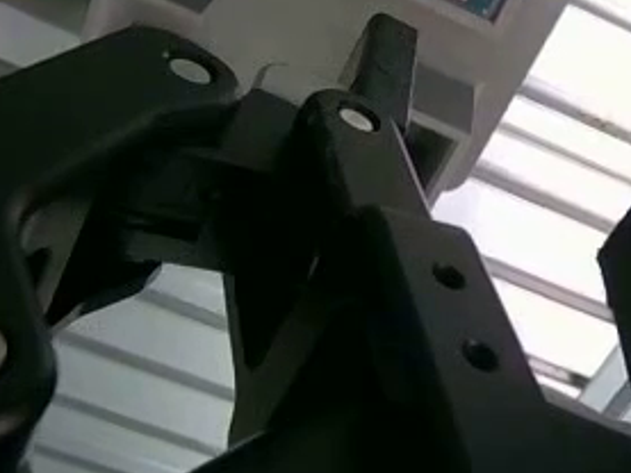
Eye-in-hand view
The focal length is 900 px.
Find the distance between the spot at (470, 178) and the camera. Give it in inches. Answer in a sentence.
The spot at (470, 178) lies at roughly 13.8 inches from the camera.
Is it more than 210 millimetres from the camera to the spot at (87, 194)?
No
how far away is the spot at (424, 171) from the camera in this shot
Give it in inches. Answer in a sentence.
From where the picture was taken, the spot at (424, 171) is about 12.3 inches away.
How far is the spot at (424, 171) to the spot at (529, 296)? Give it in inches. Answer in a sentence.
Measured in 3D, the distance from the spot at (424, 171) to the spot at (529, 296) is 3.8 inches.
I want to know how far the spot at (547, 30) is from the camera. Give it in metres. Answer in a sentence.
Relative to the camera, the spot at (547, 30) sits at a depth of 0.304 metres.
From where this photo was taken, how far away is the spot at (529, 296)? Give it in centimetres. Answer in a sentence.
The distance between the lens and the spot at (529, 296) is 37.6 centimetres.
